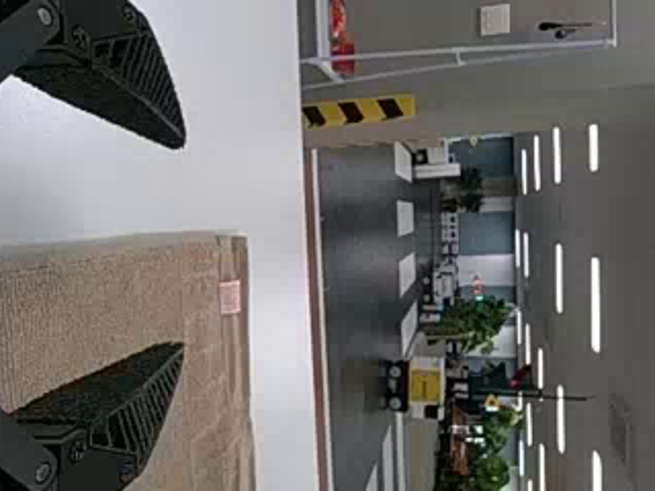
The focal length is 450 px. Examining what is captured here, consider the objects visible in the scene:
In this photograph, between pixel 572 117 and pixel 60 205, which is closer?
pixel 60 205

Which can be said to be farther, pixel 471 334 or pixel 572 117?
pixel 471 334

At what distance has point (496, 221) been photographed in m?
9.68

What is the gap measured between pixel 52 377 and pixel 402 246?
6918 millimetres

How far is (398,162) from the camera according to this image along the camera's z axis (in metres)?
6.86

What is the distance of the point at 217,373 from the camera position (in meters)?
0.38

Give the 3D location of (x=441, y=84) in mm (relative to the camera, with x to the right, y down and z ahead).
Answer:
(515, -727, 1967)

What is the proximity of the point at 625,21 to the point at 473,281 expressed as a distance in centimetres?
861.6

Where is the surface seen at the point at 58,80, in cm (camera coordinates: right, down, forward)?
(-9.2, -5.7, 15.7)

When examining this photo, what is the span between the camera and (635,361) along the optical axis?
4.40 m

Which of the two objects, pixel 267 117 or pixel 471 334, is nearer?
pixel 267 117

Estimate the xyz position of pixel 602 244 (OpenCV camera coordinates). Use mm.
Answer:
(3486, -14, 5377)

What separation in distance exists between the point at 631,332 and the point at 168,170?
17.717 feet

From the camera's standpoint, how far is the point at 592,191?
5.77 metres

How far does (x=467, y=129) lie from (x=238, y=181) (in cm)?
226.9

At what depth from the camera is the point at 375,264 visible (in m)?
5.07

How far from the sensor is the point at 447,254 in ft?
32.96

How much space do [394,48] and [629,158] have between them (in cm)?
377.1

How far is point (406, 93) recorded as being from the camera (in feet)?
6.63

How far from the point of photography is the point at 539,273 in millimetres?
8503

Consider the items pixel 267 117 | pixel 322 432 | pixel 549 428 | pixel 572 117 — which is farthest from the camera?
pixel 549 428

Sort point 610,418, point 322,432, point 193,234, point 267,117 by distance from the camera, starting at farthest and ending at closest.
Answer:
point 610,418 > point 322,432 > point 267,117 > point 193,234

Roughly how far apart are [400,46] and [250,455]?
1.98 metres
